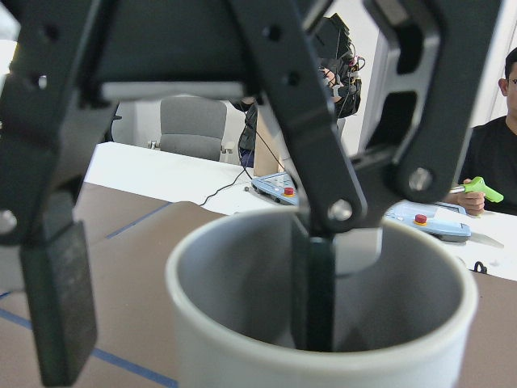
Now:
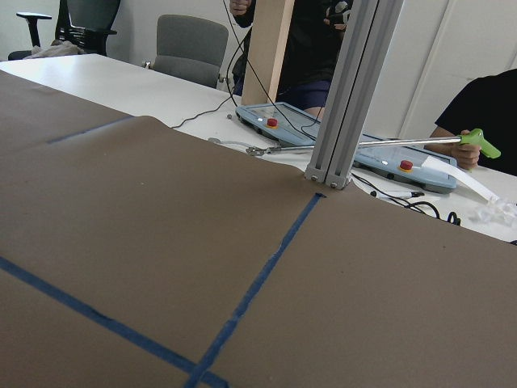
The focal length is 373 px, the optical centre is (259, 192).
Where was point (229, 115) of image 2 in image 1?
[246, 188]
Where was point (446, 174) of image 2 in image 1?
[458, 223]
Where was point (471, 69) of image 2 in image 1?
hidden
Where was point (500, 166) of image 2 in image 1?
[505, 209]
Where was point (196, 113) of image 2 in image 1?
[216, 189]
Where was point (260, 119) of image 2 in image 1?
[276, 188]
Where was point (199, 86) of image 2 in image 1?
[211, 162]
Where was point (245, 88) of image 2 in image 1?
[256, 160]
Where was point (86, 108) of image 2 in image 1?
[128, 200]
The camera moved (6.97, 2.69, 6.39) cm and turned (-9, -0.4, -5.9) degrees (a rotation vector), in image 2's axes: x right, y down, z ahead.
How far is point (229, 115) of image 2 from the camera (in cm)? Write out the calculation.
Match in image 1: (246, 188)
Lens distortion: small
With the camera's turn undone = (246, 188) rotated by (9, 0.4, 5.9) degrees = (252, 128)
Shift in x = 252 − 229 = 23 px
Pixels from centre = 252 − 259 = -7 px
Depth = (focal length × move right − pixels from centre × move ahead) ÷ shift = (373 × 6.97 − (-7) × 6.39) ÷ 23 = (2599.81 − (-44.73)) ÷ 23 = 2644.54 ÷ 23 = 115.0 cm
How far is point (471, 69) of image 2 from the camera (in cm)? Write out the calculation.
Match in image 1: hidden, so can't triangulate
Depth ≈ 209.2 cm
